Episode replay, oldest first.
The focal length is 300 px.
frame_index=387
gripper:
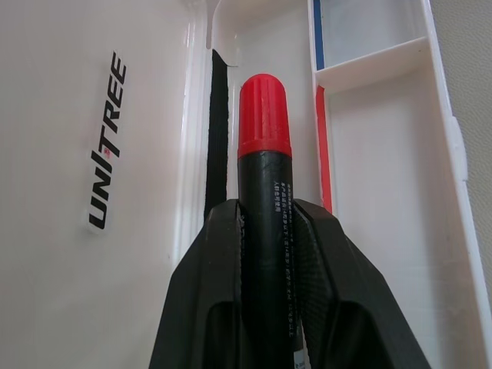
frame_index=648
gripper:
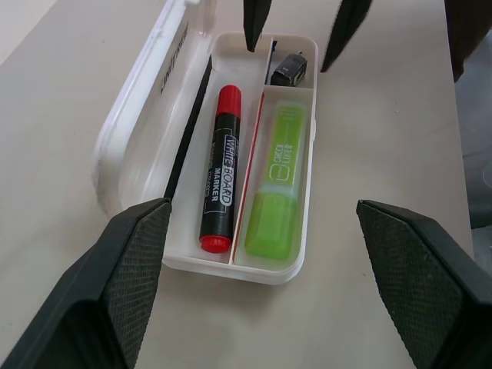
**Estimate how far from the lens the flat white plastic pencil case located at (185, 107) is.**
About 22.2 cm

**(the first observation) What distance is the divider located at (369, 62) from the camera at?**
About 11.0 cm

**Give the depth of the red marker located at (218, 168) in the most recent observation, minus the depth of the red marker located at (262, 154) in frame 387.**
8.5 cm

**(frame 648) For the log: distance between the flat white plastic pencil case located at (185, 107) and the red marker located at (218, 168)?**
About 7.1 cm

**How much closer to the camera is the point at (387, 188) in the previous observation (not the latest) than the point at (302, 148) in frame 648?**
8.8 cm

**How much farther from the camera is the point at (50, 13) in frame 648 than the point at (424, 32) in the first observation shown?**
21.8 cm

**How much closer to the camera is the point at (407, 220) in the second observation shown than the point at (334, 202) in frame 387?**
3.6 cm

